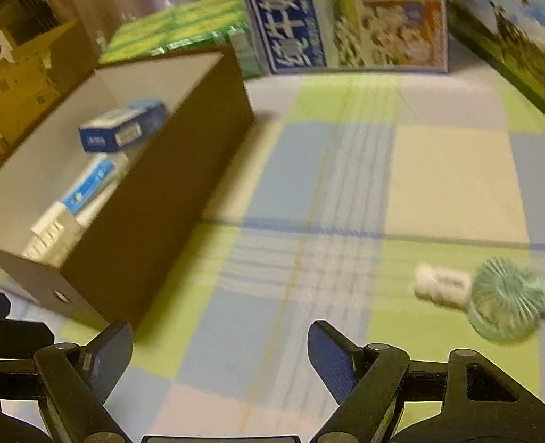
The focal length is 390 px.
how far the blue tube seen at (x=89, y=186) from the box seen at (x=158, y=194)
[mm]
About 201 mm.

whats closer to the camera the blue-white carton seen at (x=123, y=126) or the box seen at (x=158, y=194)
The box.

Could you check if pixel (x=214, y=227) is closer to the camera than 240 mm?
No.

So how far is pixel (x=396, y=181) from the blue-white carton seen at (x=123, y=126)? [mm]
About 346 mm.

From the camera's point of view, is pixel (x=405, y=337) or the blue tube seen at (x=89, y=186) farther away?
The blue tube seen at (x=89, y=186).

How far away from the viewer does pixel (x=419, y=28) sit? [mm]
About 483 mm.

Which sits closer to the camera, pixel (x=396, y=181) or pixel (x=469, y=232), in this frame?
Pixel (x=469, y=232).

Compute the depth of pixel (x=409, y=56) in camera coordinates. [mm]
About 521 mm.

